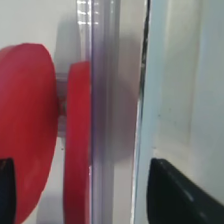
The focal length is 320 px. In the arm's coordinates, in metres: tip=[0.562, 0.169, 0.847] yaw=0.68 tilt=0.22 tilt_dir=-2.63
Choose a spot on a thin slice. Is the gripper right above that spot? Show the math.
Thin slice: at (77, 152)
Spot straight below the gripper: (80, 171)
Gap right in the picture ≈ 0.001 m
Gap up in the picture ≈ 0.016 m
Picture right, in the arm's axes = (cos(yaw), sin(yaw)) = (cos(0.68), sin(0.68)) = (0.778, 0.629)
Picture up, in the arm's axes = (-sin(yaw), cos(yaw)) = (-0.629, 0.778)
Move = gap right · picture right + gap up · picture up = 0.001 · (0.778, 0.629) + 0.016 · (-0.629, 0.778) = (-0.009, 0.013) m
Goal = tip + move = (0.562, 0.169) + (-0.009, 0.013) = (0.553, 0.182) m
Length of the move = √((-0.009)² + 0.013²) = 0.016 m
Lined up (within 0.02 m)? 0.016 < 0.02, so yes
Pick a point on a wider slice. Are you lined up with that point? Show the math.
Wider slice: at (9, 132)
Spot straight below the gripper: (80, 171)
Gap right in the picture ≈ -0.026 m
Gap up in the picture ≈ 0.016 m
Picture right, in the arm's axes = (cos(yaw), sin(yaw)) = (cos(0.68), sin(0.68)) = (0.778, 0.629)
Picture up, in the arm's axes = (-sin(yaw), cos(yaw)) = (-0.629, 0.778)
Move = gap right · picture right + gap up · picture up = -0.026 · (0.778, 0.629) + 0.016 · (-0.629, 0.778) = (-0.030, -0.004) m
Goal = tip + move = (0.562, 0.169) + (-0.030, -0.004) = (0.532, 0.165) m
Length of the move = √((-0.030)² + (-0.004)²) = 0.030 m
Lined up (within 0.02 m)? 0.030 ≥ 0.02, so no
